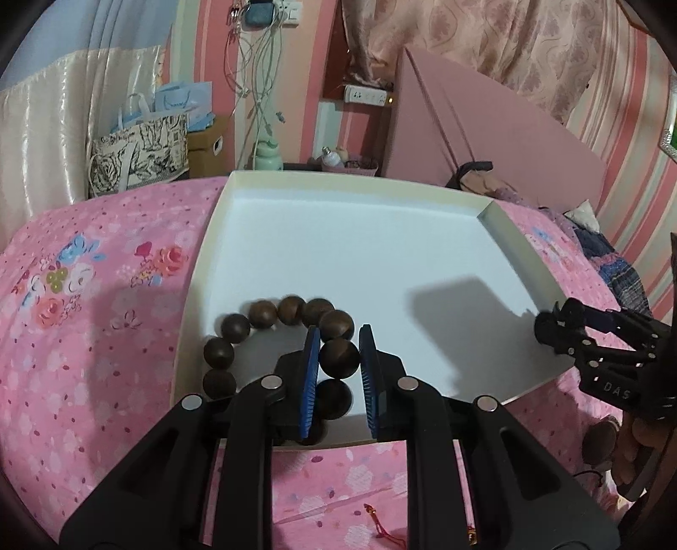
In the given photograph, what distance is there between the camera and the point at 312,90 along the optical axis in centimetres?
72.5

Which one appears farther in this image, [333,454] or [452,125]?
[452,125]

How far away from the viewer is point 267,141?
2.609ft

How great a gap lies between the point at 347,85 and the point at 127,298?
0.859 m

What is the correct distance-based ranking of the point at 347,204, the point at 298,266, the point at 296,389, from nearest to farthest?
1. the point at 296,389
2. the point at 298,266
3. the point at 347,204

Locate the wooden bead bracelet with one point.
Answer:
[292, 311]

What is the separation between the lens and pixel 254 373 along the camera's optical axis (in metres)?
0.139

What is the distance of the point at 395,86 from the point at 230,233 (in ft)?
2.560

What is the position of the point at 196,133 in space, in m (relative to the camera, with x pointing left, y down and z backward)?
(0.359, -0.345, -0.524)

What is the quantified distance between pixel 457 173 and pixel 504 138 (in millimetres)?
313

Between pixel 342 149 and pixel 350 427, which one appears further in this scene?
pixel 342 149

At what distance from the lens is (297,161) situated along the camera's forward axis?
35.77 inches

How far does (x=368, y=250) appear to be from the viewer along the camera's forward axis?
23.4 centimetres

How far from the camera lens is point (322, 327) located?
14.4 cm

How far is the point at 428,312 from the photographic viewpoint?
196mm

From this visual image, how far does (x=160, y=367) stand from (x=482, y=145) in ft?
3.736

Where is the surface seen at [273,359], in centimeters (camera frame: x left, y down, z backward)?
(3.9, 5.4, -14.9)

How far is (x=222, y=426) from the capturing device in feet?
0.201
